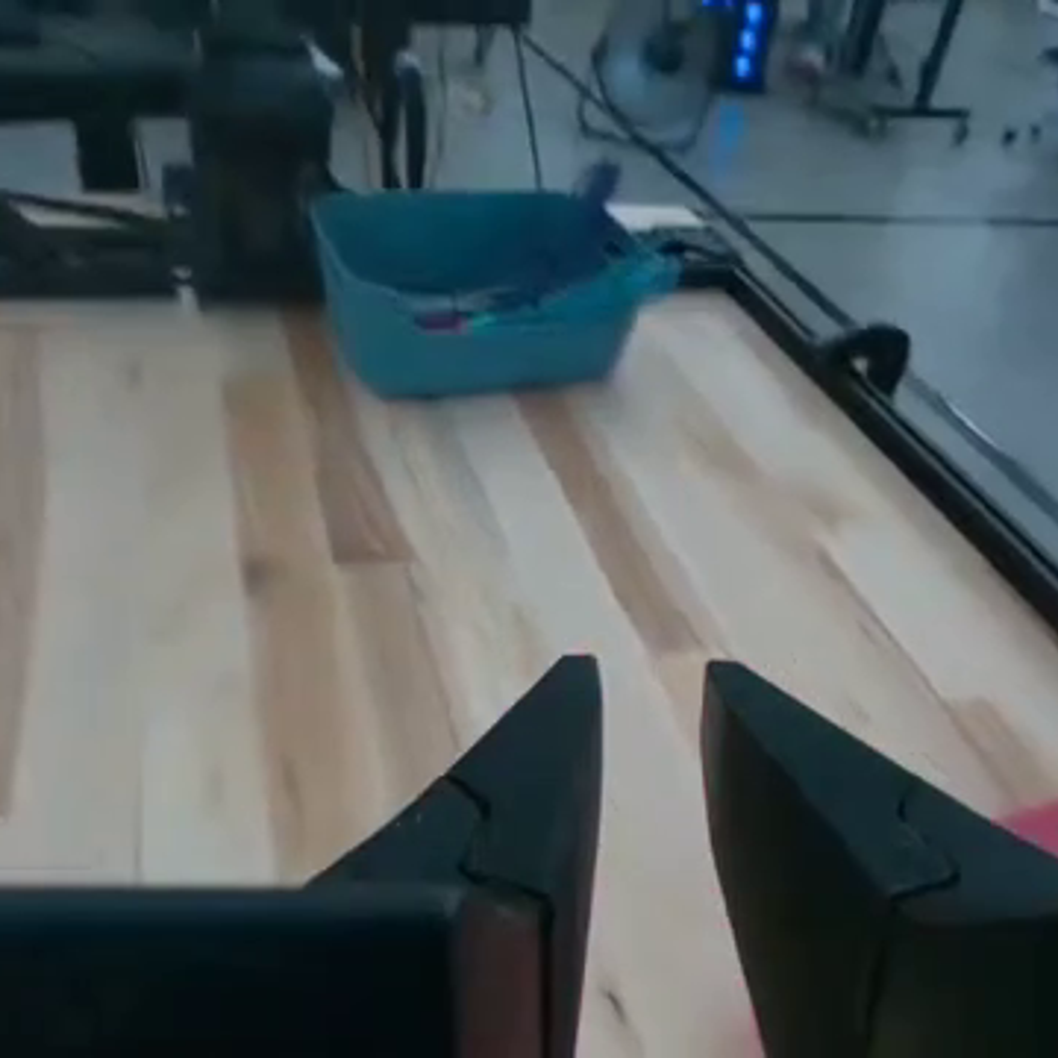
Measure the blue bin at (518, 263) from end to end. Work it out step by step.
True size ≈ 19.6 cm
Edges: (327, 293), (659, 293)
Size in the image = 659 − 327 = 332 px
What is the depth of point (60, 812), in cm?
33.6
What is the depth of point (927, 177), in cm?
434.7
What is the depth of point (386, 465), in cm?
52.7
